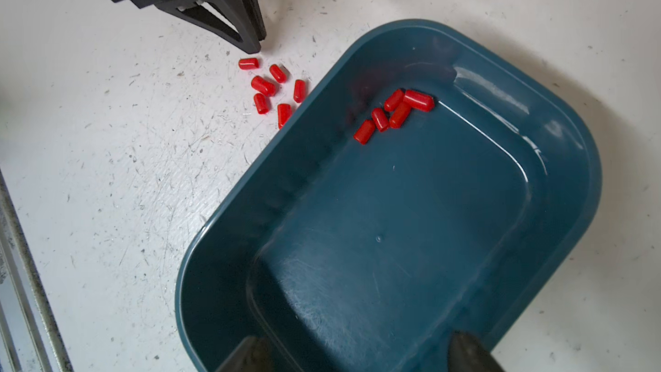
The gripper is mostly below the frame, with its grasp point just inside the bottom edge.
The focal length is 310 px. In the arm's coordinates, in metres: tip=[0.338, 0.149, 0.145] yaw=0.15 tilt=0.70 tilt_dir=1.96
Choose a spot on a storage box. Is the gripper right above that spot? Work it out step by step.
Storage box: at (572, 158)
Going straight down, the gripper lands at: (387, 296)
Offset right in the image ~ 0.112 m
Offset up in the image ~ 0.079 m
Image right, in the arm's axes = (cos(yaw), sin(yaw)) = (cos(0.15), sin(0.15)) = (0.989, 0.149)
Image up, in the arm's axes = (-sin(yaw), cos(yaw)) = (-0.149, 0.989)
Move = offset right * image right + offset up * image up = 0.112 * (0.989, 0.149) + 0.079 * (-0.149, 0.989) = (0.099, 0.095) m
New position = tip + move = (0.338, 0.149) + (0.099, 0.095) = (0.437, 0.244) m
Length of the move = sqrt(0.099**2 + 0.095**2) = 0.137 m
Lined up (within 0.02 m)? 0.137 >= 0.02, so no
